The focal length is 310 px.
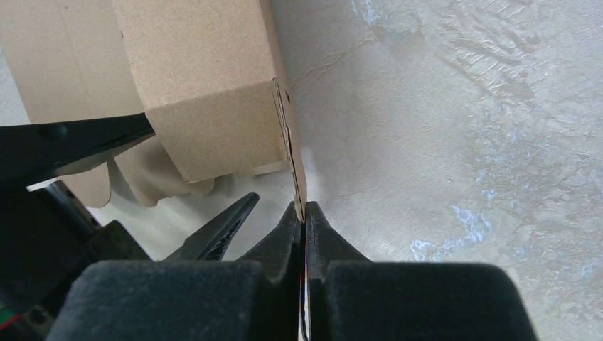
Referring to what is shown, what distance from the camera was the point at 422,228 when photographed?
0.22 metres

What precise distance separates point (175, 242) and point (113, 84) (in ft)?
0.43

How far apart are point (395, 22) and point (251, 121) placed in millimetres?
127

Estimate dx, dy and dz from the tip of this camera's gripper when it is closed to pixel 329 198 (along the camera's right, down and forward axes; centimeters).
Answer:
(1.8, 0.1, 7.5)

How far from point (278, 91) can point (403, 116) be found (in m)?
0.12

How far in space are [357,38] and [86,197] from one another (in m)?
0.25

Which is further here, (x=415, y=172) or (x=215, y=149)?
(x=415, y=172)

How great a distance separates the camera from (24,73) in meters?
0.24

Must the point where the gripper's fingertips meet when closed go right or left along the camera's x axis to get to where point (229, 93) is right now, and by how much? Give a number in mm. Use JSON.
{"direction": "left", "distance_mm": 26}

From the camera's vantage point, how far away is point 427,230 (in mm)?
217

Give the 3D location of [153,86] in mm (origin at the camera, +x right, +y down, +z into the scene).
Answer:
(-54, -32, 109)

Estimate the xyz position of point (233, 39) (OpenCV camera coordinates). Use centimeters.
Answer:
(-2.6, -4.8, 10.7)

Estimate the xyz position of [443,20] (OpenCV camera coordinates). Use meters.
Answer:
(0.082, -0.094, 0.185)

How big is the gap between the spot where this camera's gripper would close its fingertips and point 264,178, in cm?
8.7

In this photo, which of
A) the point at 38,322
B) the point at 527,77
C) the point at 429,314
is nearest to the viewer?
the point at 429,314

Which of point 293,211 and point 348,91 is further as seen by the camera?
point 348,91

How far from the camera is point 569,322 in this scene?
214 millimetres

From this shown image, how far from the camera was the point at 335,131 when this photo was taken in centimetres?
21.2

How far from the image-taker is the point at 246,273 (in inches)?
1.34

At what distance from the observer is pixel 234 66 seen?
4.28 inches

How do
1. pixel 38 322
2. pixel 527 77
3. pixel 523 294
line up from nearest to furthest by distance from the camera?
pixel 38 322 → pixel 527 77 → pixel 523 294

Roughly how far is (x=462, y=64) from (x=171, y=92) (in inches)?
6.64

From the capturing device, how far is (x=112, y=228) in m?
0.17

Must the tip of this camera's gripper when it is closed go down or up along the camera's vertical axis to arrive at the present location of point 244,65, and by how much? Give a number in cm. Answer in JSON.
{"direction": "up", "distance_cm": 5.4}

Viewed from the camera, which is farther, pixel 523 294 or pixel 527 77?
pixel 523 294

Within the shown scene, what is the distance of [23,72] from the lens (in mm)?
240

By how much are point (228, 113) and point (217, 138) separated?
13 millimetres
